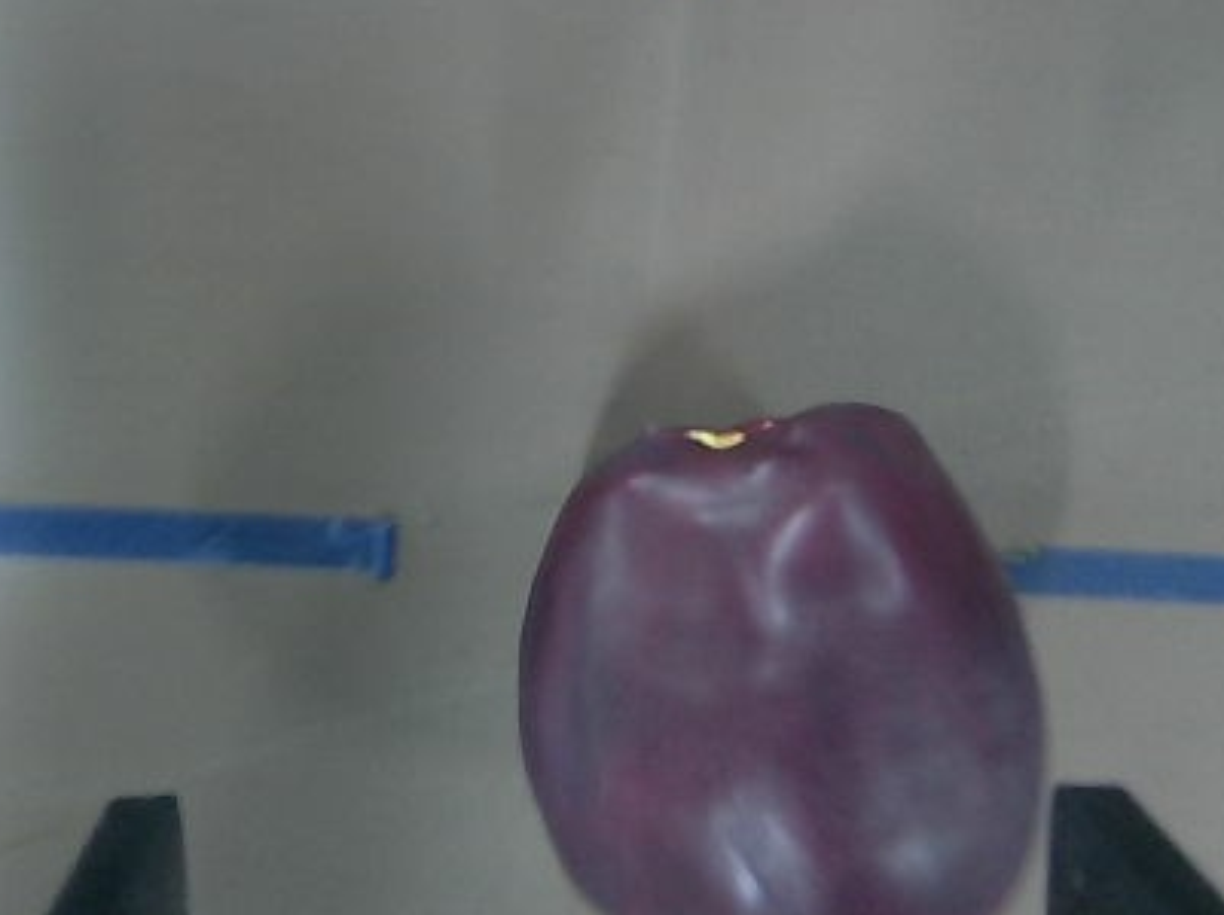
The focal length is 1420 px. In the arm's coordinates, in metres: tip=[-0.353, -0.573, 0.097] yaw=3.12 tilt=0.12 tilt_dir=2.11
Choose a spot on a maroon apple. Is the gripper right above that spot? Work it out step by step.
Maroon apple: at (831, 825)
Where the gripper would land: (559, 621)
Error right in the picture ≈ 0.036 m
Error up in the picture ≈ -0.022 m
Picture right, in the arm's axes = (cos(yaw), sin(yaw)) = (cos(3.12), sin(3.12)) = (-1.000, 0.022)
Picture up, in the arm's axes = (-sin(yaw), cos(yaw)) = (-0.022, -1.000)
Move = error right × picture right + error up × picture up = 0.036 × (-1.000, 0.022) + (-0.022) × (-0.022, -1.000) = (-0.036, 0.023) m
Target = tip + move = (-0.353, -0.573) + (-0.036, 0.023) = (-0.389, -0.550) m
Distance to move = √((-0.036)² + 0.023²) = 0.043 m
Lined up (within 0.02 m)? 0.043 ≥ 0.02, so no
